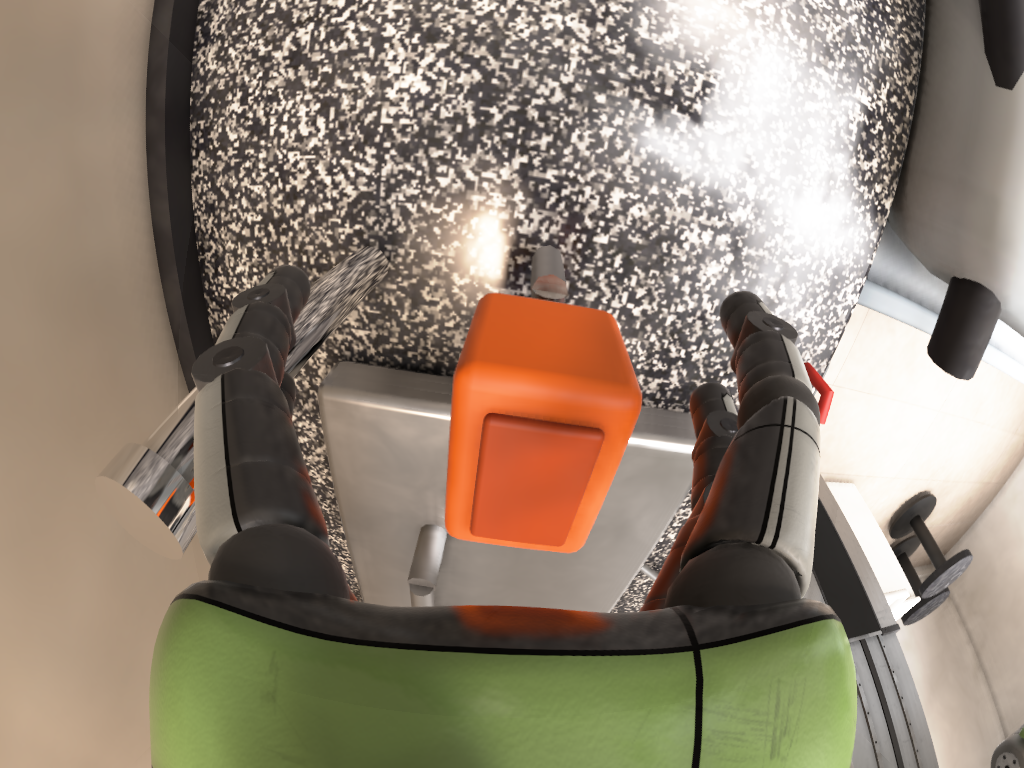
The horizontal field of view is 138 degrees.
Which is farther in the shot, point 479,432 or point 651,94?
point 651,94

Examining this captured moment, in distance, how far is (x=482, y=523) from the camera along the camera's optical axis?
0.579 ft

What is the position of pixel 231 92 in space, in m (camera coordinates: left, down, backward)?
(0.211, -0.220, -0.217)

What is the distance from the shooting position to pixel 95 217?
0.597ft

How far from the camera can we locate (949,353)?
0.217m

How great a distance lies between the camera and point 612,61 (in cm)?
20.9

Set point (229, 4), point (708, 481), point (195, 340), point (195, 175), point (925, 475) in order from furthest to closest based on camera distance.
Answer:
1. point (925, 475)
2. point (195, 340)
3. point (195, 175)
4. point (229, 4)
5. point (708, 481)

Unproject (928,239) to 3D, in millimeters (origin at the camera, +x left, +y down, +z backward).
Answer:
(-340, -118, -213)

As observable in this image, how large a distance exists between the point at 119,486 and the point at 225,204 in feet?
0.934

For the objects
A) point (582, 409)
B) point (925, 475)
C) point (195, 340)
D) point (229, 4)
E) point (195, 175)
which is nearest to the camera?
point (582, 409)

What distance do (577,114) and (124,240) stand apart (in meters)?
0.347

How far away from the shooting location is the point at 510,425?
146mm

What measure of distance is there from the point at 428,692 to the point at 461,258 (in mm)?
289

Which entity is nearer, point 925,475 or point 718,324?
point 718,324

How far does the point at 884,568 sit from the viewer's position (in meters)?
1.180

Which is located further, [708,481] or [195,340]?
[195,340]

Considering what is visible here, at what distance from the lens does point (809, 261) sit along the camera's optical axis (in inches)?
10.49

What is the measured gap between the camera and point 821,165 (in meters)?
0.225

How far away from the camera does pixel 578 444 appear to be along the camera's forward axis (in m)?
0.149

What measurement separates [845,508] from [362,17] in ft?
7.313

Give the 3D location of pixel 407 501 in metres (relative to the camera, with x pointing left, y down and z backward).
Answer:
(0.093, 0.104, -0.361)

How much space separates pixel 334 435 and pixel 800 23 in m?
0.476

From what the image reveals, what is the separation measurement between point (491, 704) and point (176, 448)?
12.5cm
